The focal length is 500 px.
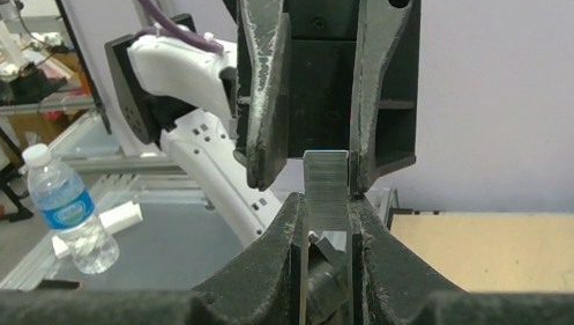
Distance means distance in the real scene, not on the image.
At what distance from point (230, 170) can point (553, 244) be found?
1.438ft

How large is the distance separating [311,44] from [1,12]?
1.20 meters

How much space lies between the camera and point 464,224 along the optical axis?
70.9 centimetres

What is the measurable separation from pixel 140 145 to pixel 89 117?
386 mm

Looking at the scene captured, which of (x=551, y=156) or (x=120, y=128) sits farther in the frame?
(x=120, y=128)

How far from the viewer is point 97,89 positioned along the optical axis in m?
1.02

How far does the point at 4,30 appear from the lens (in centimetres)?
144.3

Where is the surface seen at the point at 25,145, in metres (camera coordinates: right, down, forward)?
(-1.345, -0.092, 2.725)

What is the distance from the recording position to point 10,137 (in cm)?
272.0

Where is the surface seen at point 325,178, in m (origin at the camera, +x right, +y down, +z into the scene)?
(0.011, 0.004, 0.141)

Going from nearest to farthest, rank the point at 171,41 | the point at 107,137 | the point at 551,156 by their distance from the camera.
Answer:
1. the point at 171,41
2. the point at 551,156
3. the point at 107,137

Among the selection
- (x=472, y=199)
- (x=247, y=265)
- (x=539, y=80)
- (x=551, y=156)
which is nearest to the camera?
(x=247, y=265)

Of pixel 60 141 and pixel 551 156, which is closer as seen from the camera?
pixel 551 156

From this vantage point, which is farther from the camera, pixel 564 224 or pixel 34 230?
pixel 34 230

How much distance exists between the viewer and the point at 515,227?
2.235ft

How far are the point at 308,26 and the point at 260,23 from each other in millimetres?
38

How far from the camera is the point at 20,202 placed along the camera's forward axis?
2.58 meters

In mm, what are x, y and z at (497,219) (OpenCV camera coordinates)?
(305, 82, 702)

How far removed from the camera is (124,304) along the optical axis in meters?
0.04

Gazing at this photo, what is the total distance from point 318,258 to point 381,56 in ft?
1.24

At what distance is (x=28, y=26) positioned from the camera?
1223 millimetres

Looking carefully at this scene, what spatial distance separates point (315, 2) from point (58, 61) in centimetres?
157.8

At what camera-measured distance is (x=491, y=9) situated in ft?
1.95
